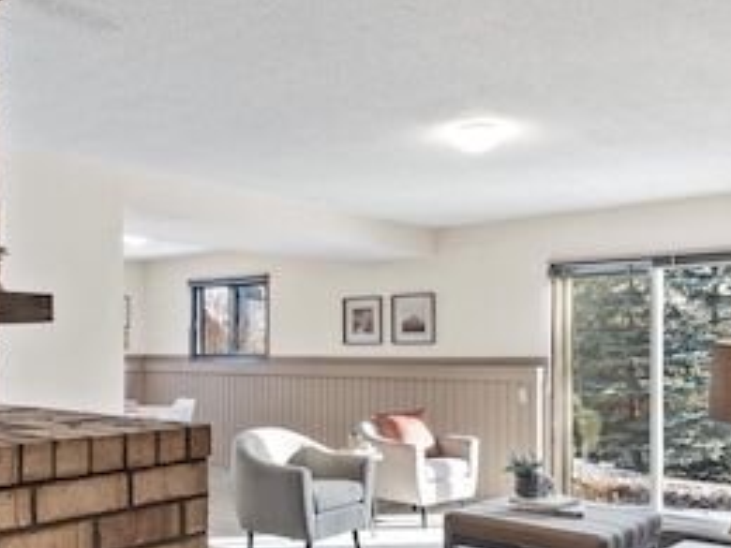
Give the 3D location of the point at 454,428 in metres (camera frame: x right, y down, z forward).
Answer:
(0.71, 1.30, 7.19)

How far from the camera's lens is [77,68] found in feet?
10.4

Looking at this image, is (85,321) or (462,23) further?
(85,321)

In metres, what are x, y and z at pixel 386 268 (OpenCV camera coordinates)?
(0.16, -0.03, 7.82)

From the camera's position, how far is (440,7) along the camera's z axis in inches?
107

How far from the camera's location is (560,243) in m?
6.78

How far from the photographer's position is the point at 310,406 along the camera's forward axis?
26.6 ft

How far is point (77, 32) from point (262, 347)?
6.07 m

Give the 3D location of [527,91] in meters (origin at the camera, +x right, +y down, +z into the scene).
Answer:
(0.62, -0.71, 3.60)

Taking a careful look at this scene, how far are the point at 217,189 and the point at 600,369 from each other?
317 cm

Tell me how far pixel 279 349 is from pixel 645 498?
3.68 meters

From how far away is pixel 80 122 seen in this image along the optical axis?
3.86 meters

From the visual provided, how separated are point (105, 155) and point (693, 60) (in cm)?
280

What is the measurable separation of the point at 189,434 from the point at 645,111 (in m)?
2.99

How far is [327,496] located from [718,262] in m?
3.09

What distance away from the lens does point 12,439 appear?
132 cm

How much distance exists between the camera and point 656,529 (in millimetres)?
4590

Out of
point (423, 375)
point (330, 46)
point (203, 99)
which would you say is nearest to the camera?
point (330, 46)

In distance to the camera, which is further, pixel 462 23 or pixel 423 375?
pixel 423 375

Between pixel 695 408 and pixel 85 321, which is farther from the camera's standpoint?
pixel 695 408

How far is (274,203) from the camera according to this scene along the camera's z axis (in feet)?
19.1

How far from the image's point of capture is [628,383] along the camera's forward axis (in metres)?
6.47

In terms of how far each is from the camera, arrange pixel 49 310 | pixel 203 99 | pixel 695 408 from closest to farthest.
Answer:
pixel 49 310 → pixel 203 99 → pixel 695 408
